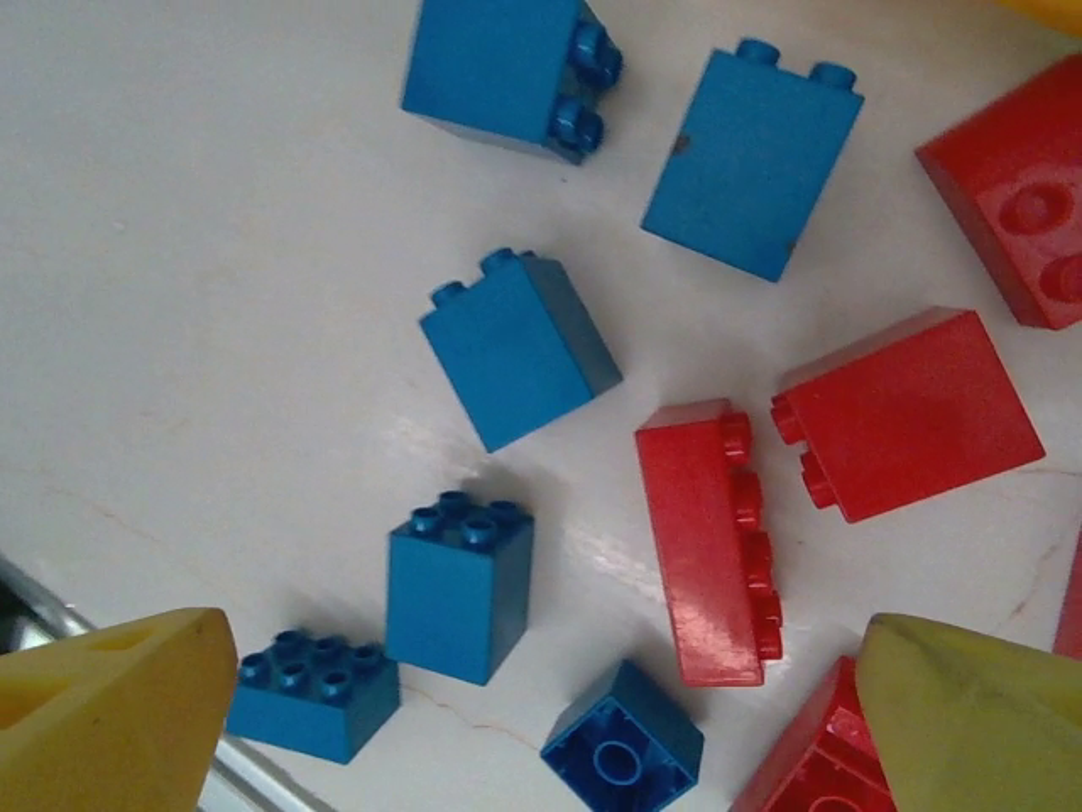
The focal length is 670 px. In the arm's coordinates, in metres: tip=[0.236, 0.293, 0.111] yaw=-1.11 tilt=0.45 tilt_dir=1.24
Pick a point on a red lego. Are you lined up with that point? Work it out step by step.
Red lego: pixel (704, 499)
Spot straight below the gripper: (637, 510)
Gap right in the image ≈ 0.016 m
Gap up in the image ≈ 0.005 m
Image right, in the arm's axes = (cos(yaw), sin(yaw)) = (cos(-1.11), sin(-1.11)) = (0.445, -0.896)
Image up, in the arm's axes = (-sin(yaw), cos(yaw)) = (0.896, 0.445)
Move = gap right · image right + gap up · image up = 0.016 · (0.445, -0.896) + 0.005 · (0.896, 0.445) = (0.012, -0.012) m
New position = tip + move = (0.236, 0.293) + (0.012, -0.012) = (0.248, 0.281) m
Distance to move = √(0.012² + (-0.012)²) = 0.017 m
Lined up (within 0.02 m)? 0.017 < 0.02, so yes
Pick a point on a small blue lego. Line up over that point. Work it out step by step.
Small blue lego: pixel (513, 75)
Spot straight below the gripper: (637, 510)
Gap right in the image ≈ -0.029 m
Gap up in the image ≈ 0.098 m
Image right, in the arm's axes = (cos(yaw), sin(yaw)) = (cos(-1.11), sin(-1.11)) = (0.445, -0.896)
Image up, in the arm's axes = (-sin(yaw), cos(yaw)) = (0.896, 0.445)
Move = gap right · image right + gap up · image up = -0.029 · (0.445, -0.896) + 0.098 · (0.896, 0.445) = (0.075, 0.070) m
New position = tip + move = (0.236, 0.293) + (0.075, 0.070) = (0.311, 0.363) m
Distance to move = √(0.075² + 0.070²) = 0.103 m
Lined up to begin with (within 0.02 m)? 0.103 ≥ 0.02, so no
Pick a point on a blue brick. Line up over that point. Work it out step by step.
Blue brick: pixel (765, 131)
Spot straight below the gripper: (637, 510)
Gap right in the image ≈ 0.025 m
Gap up in the image ≈ 0.082 m
Image right, in the arm's axes = (cos(yaw), sin(yaw)) = (cos(-1.11), sin(-1.11)) = (0.445, -0.896)
Image up, in the arm's axes = (-sin(yaw), cos(yaw)) = (0.896, 0.445)
Move = gap right · image right + gap up · image up = 0.025 · (0.445, -0.896) + 0.082 · (0.896, 0.445) = (0.085, 0.014) m
New position = tip + move = (0.236, 0.293) + (0.085, 0.014) = (0.321, 0.307) m
Distance to move = √(0.085² + 0.014²) = 0.086 m
Lined up to begin with (within 0.02 m)? 0.086 ≥ 0.02, so no
